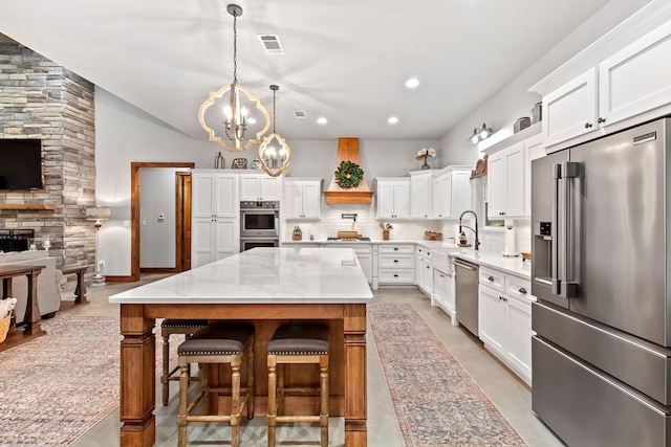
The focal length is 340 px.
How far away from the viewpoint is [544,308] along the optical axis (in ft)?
6.82

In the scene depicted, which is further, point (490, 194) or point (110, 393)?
point (490, 194)

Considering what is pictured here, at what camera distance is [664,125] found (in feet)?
4.45

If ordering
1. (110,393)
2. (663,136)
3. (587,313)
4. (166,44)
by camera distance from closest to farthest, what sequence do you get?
(663,136), (587,313), (110,393), (166,44)

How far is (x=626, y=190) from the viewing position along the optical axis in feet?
5.01

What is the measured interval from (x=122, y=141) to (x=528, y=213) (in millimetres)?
7225

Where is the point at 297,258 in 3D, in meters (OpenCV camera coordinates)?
(-0.38, 0.34, 3.35)

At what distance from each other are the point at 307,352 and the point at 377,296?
4.05 m

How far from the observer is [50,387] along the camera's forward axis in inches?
103

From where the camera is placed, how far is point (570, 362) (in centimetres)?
185

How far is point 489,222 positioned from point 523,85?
5.72ft

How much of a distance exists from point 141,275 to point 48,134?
3326 millimetres

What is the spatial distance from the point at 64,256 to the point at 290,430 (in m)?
5.87

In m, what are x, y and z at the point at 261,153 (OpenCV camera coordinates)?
(-0.88, -0.83, 4.05)

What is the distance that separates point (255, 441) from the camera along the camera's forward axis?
1982 millimetres

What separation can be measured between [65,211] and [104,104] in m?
2.29

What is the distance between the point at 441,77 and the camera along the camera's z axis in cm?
394

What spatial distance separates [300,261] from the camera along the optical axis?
312 cm

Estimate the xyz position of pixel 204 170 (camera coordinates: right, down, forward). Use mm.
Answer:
(-2386, -977, 6250)

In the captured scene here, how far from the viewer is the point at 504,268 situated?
2844 mm

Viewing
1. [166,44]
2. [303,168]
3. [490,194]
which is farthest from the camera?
[303,168]

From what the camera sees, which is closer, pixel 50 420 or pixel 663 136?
pixel 663 136
